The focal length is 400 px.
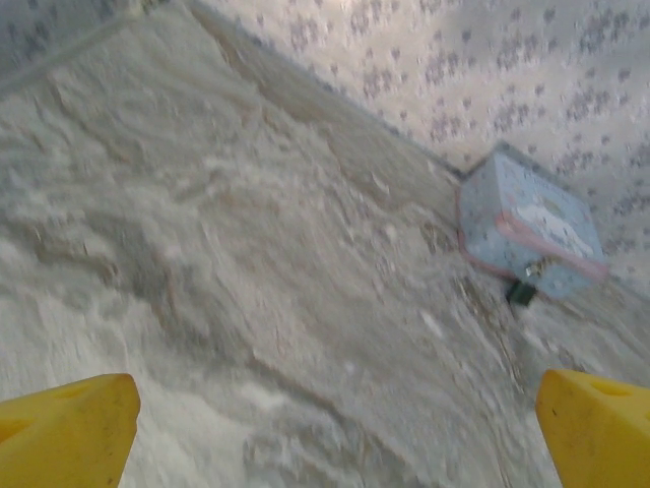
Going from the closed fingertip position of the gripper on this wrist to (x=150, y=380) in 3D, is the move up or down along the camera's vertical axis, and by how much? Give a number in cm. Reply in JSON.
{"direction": "down", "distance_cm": 5.8}

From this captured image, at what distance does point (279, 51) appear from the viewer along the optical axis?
548mm

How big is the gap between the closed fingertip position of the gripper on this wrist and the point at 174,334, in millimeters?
233

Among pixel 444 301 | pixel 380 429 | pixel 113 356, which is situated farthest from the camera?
pixel 444 301

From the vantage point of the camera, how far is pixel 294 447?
291 mm

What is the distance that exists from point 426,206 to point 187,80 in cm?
31.6

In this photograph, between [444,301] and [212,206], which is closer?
[212,206]

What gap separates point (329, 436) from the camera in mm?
307

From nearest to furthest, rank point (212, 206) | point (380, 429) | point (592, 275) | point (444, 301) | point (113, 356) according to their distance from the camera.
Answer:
point (113, 356) < point (380, 429) < point (212, 206) < point (444, 301) < point (592, 275)

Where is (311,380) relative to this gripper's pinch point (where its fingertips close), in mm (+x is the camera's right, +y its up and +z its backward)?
(-16, -75, -230)

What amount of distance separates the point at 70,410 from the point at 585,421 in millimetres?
98

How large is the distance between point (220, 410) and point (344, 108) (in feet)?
1.341

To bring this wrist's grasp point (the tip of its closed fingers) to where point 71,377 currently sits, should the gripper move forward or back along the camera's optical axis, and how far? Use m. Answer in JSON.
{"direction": "forward", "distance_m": 0.158}

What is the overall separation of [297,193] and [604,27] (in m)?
0.383

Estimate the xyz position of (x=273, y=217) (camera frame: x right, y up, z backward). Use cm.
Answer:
(-5.5, 2.7, -39.0)

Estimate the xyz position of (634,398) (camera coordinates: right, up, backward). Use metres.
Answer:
(0.057, -0.029, -0.073)

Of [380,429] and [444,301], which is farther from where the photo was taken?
[444,301]

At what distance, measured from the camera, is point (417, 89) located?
0.536 metres

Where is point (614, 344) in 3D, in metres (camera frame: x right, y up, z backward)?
(0.397, -0.138, -0.548)

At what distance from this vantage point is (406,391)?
0.358 meters

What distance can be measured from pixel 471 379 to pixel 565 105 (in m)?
0.363

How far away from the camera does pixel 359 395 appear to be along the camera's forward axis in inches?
13.19

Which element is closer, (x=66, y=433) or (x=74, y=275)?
(x=66, y=433)

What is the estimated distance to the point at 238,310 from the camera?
1.065 ft

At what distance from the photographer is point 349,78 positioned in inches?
21.70

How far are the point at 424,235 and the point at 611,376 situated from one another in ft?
1.016

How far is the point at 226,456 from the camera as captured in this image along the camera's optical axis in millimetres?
268
